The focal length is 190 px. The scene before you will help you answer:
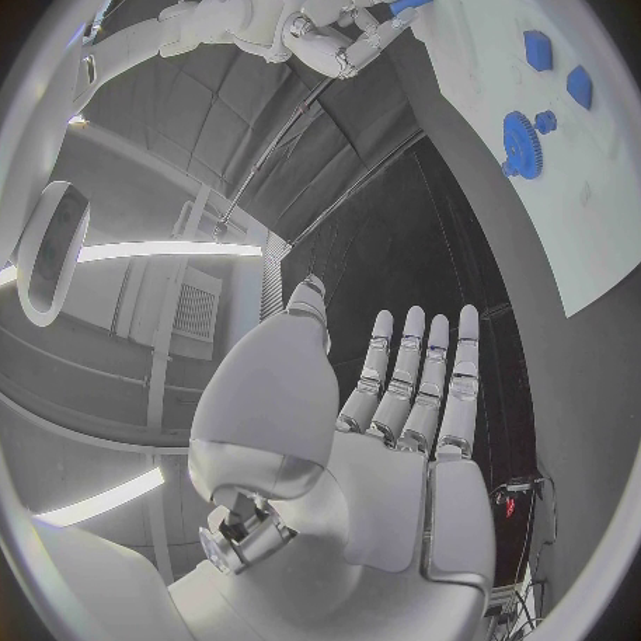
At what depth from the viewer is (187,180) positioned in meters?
2.25

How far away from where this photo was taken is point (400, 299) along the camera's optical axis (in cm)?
72.2

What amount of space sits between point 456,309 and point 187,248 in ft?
5.69

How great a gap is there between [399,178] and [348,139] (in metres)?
0.39

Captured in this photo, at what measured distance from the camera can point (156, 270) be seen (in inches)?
73.12

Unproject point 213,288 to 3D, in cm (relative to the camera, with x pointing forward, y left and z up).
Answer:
(233.5, 141.5, 34.2)

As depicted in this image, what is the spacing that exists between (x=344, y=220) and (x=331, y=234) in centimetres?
10.2

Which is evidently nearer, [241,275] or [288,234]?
[288,234]

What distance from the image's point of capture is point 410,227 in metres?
0.73

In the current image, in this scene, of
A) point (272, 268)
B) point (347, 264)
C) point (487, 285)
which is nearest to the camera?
point (487, 285)

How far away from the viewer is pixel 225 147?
1.02 meters

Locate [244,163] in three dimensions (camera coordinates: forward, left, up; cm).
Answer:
(112.5, 53.3, 87.8)

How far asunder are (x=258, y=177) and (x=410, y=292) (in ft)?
3.78

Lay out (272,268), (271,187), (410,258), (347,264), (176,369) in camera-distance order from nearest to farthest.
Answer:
1. (410,258)
2. (347,264)
3. (271,187)
4. (272,268)
5. (176,369)

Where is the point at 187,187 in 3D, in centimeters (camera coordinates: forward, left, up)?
(227.8, 204.2, 162.6)

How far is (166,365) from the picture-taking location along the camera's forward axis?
1816 mm

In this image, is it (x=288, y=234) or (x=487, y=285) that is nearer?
(x=487, y=285)

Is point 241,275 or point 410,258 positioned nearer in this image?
point 410,258

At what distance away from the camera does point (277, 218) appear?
1408 mm

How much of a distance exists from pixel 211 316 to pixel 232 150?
1722 mm

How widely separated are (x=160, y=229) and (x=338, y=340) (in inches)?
101.72

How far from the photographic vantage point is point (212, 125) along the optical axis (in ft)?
2.92

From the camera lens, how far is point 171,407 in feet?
6.16
